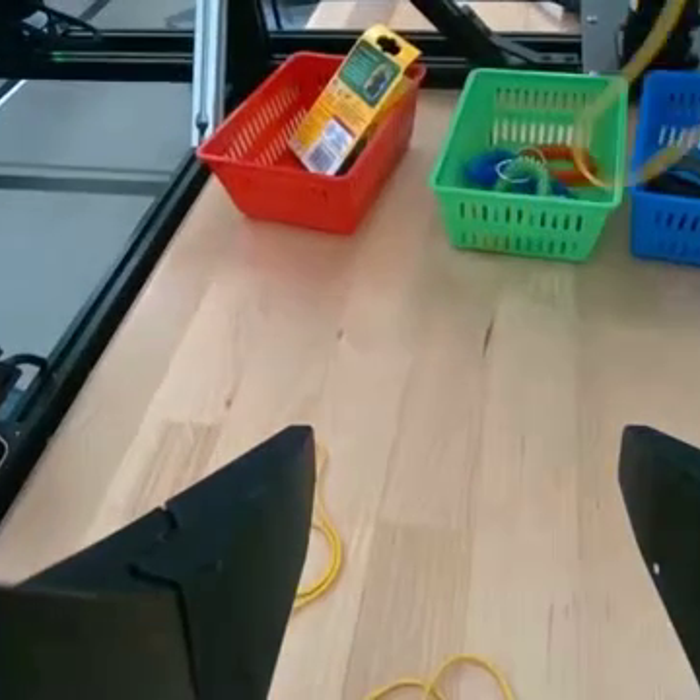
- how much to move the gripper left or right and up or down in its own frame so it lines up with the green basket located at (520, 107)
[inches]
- Shift 2.6 in right and 2.2 in up.
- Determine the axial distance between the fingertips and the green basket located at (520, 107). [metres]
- 0.414 m or so.
